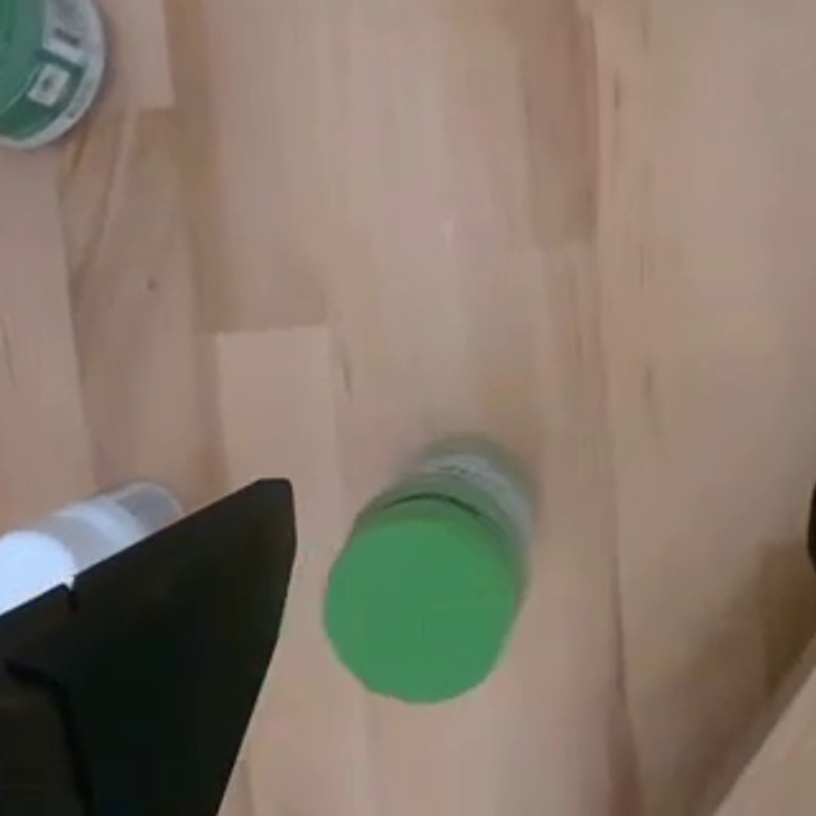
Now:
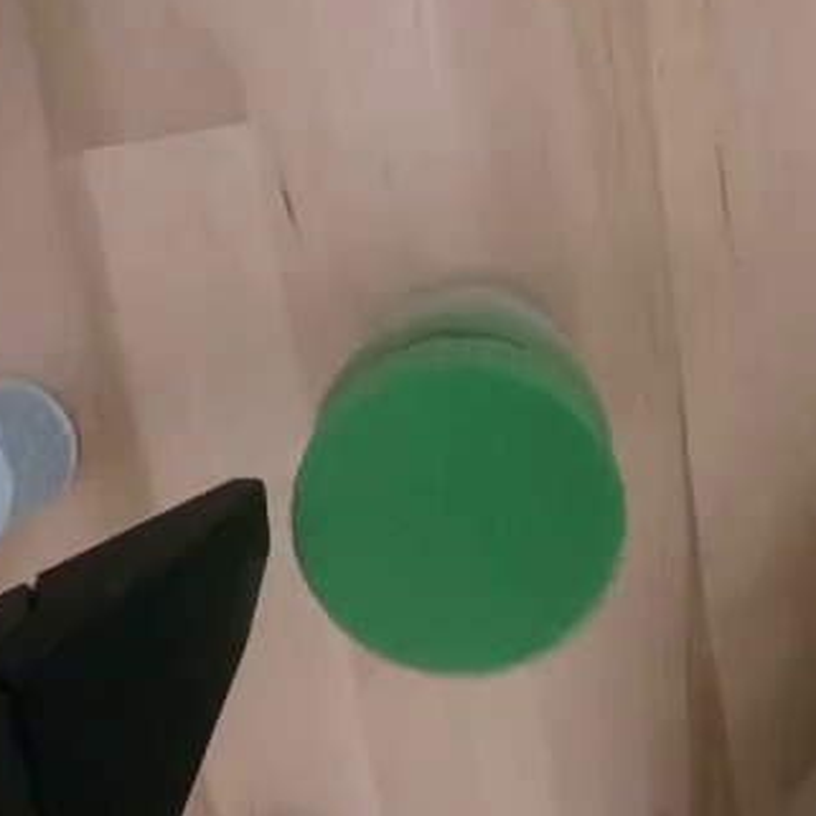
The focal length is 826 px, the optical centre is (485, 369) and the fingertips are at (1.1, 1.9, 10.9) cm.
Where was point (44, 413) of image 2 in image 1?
[168, 507]
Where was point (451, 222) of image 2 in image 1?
[458, 398]
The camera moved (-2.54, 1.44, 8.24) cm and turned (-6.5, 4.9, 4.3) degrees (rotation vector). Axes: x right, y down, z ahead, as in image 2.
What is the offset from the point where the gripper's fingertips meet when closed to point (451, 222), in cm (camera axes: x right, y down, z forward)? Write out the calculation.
In image 1: (458, 398)
Lens distortion: small
Without the rotation = (458, 398) rotated by (6.5, -4.9, -4.3) degrees = (385, 309)
Shift in y = 309 - 222 = 87 px
Pixels from centre = 309 - 369 = -60 px
Depth = (focal length · move down - pixels from centre · move ahead) / shift = (826 · 1.44 - (-60) · 8.24) / 87 = (1189.44 - (-494.4)) / 87 = 1683.84 / 87 = 19.4 cm
Right of the camera = (x - centre x) · depth / focal length = (451 - 485) · 19.4 / 826 = -0.8 cm
Down from the camera = (y - centre y) · depth / focal length = (222 - 369) · 19.4 / 826 = -3.5 cm
Offset = (right, down, depth) - fingertips = (-0.8, -3.5, 19.4) - (1.1, 1.9, 10.9) = (-1.9, -5.4, 8.5) cm
Would the fingertips close on that exact spot? no
